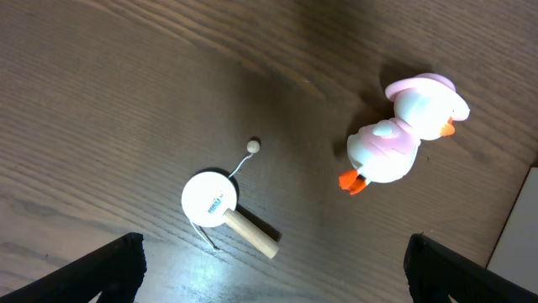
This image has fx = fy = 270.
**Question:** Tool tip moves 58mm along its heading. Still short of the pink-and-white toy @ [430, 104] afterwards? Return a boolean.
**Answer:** True

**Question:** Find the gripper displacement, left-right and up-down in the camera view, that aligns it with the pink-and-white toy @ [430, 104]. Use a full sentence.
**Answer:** To center the pink-and-white toy @ [430, 104] on the tool axis, the gripper moves 128mm right and 11mm up.

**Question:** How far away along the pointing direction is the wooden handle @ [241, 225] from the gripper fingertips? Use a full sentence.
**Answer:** The axial distance from the jaws to the wooden handle @ [241, 225] is 121mm.

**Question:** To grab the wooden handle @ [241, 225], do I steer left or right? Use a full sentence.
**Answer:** To reach the wooden handle @ [241, 225], the hand has to go left.

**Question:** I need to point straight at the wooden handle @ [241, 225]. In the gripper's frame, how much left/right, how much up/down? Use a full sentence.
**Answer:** Aligning the claw with the wooden handle @ [241, 225] in the gripper frame takes 26mm left and 96mm down.

